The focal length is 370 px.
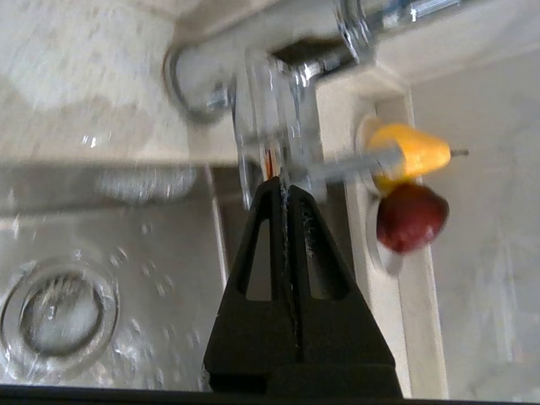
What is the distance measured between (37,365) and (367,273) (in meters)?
0.384

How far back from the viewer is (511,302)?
480mm

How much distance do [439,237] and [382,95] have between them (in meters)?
0.208

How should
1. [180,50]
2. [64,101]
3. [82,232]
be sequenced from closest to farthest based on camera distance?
1. [64,101]
2. [180,50]
3. [82,232]

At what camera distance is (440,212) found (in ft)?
1.491

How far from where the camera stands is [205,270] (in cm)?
55.7

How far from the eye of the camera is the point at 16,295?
34.8 cm

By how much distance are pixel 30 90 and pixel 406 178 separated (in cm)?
43.3

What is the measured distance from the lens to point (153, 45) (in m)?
0.230

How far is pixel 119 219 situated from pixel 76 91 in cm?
28.9

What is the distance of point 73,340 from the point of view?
0.390 meters

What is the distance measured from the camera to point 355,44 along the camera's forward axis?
0.194m

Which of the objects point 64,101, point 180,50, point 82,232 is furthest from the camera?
point 82,232

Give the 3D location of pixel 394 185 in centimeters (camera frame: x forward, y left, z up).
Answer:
(48.6, -15.9, 2.1)

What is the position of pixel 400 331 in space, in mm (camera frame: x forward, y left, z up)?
(524, -181, -181)

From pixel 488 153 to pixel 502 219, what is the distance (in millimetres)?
85

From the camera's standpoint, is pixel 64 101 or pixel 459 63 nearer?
pixel 64 101

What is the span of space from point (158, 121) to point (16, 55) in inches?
3.30

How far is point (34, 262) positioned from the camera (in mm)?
365

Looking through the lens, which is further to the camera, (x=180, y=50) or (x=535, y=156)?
(x=535, y=156)

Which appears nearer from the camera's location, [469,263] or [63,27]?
[63,27]

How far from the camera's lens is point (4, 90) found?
0.159 m

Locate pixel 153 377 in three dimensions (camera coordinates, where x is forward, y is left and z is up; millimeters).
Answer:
(463, 151, -226)
